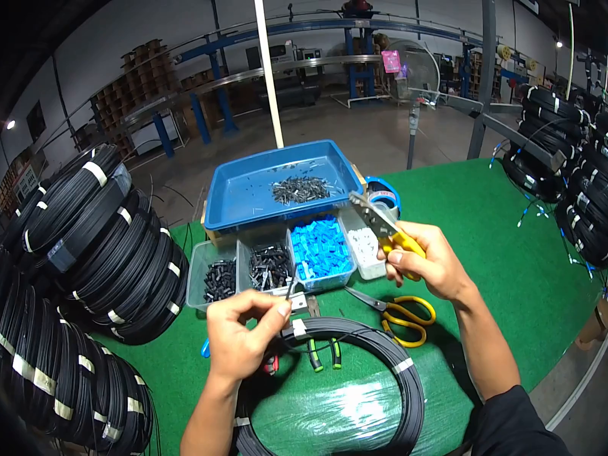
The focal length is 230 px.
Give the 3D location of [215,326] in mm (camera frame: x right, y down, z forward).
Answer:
(-90, 98, 207)

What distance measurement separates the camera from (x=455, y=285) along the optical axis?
0.676 feet

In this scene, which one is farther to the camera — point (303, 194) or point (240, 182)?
point (240, 182)

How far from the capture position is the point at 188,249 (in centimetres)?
61.4

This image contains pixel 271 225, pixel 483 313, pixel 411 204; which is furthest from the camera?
pixel 411 204

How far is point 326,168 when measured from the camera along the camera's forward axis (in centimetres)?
62.2

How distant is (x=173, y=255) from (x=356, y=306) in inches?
16.63

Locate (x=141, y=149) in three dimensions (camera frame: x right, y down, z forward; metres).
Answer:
(-3.229, -1.536, 3.597)

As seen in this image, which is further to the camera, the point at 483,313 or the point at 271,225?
the point at 271,225

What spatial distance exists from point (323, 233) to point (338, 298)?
139 millimetres

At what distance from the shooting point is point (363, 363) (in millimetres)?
351

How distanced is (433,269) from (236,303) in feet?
0.657

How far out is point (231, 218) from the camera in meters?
0.536

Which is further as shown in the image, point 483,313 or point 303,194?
point 303,194

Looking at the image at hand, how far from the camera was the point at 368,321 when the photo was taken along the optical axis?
0.405 meters

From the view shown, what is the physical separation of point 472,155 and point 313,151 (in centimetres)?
65.8

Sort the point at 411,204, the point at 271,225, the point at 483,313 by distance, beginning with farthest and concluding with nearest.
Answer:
the point at 411,204, the point at 271,225, the point at 483,313

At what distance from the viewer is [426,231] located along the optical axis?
0.233 meters

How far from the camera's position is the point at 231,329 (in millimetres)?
208

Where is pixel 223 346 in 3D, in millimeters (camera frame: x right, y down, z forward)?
(-81, 115, 200)

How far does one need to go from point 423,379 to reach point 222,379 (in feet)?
1.047

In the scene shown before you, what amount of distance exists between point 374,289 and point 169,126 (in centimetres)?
439.0

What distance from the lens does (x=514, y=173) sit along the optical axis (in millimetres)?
580
